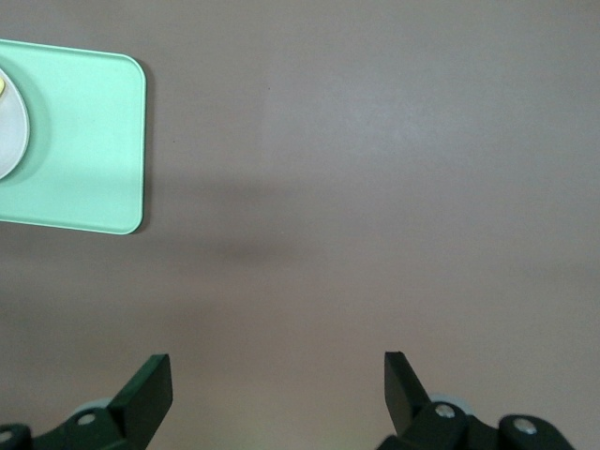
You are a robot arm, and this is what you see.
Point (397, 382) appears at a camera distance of 0.126 meters.
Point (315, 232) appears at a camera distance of 0.571 meters.
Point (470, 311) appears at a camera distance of 0.592 meters.
